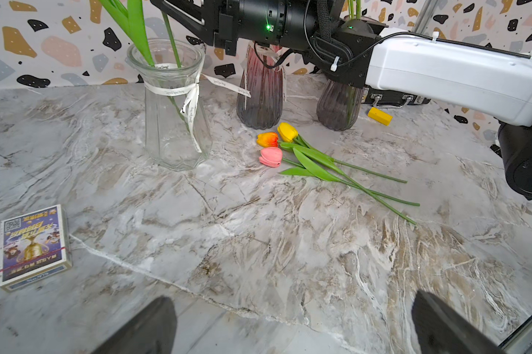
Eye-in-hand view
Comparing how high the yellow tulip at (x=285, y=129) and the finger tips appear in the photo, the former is higher.
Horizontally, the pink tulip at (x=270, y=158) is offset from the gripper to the left.
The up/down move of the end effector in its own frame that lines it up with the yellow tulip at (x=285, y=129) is 2.9 in down.
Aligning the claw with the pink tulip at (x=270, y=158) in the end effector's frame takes 1.7 in left and 4.2 in down.
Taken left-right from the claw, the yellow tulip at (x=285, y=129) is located 0.7 in left.
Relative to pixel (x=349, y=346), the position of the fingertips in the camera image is higher.
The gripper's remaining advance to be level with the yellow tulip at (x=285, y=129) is 16.1 in.
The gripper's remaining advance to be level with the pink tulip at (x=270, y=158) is 13.9 in.
